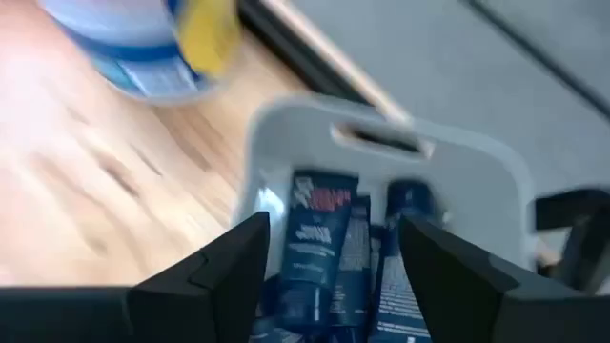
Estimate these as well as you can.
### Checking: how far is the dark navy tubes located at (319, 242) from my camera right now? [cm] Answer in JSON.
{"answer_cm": 16.3}

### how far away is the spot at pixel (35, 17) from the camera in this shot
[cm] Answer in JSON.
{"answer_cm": 23.6}

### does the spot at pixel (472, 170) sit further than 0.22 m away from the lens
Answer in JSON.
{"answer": false}

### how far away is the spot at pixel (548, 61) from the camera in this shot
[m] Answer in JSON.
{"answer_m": 1.453}

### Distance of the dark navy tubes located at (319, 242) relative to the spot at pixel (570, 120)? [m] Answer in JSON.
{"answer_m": 1.697}

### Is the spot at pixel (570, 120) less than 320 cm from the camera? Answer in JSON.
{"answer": true}

